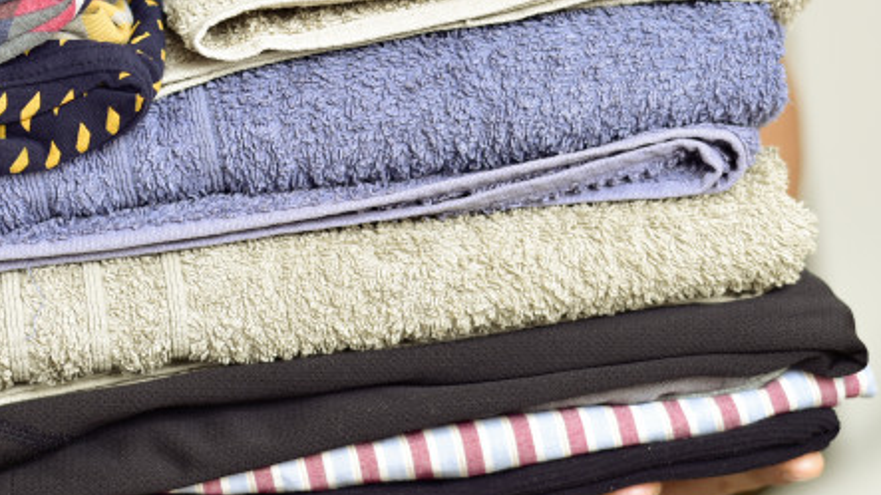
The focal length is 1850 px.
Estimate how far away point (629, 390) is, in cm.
59.0
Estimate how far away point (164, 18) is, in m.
0.618
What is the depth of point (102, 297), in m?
0.578
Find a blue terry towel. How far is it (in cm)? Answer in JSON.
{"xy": [349, 150], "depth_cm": 58.8}
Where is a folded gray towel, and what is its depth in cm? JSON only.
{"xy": [275, 297], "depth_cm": 58.0}
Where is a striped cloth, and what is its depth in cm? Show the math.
Position in the image: (535, 438)
Edges: (174, 494), (872, 382)
Size in the image = √((872 − 174)² + (494 − 382)²) = 707 px
Real size ≈ 22.4 cm
Distance from the camera = focal length × real size ÷ size in the image = 1850 × 22.4 ÷ 707 = 58.6 cm
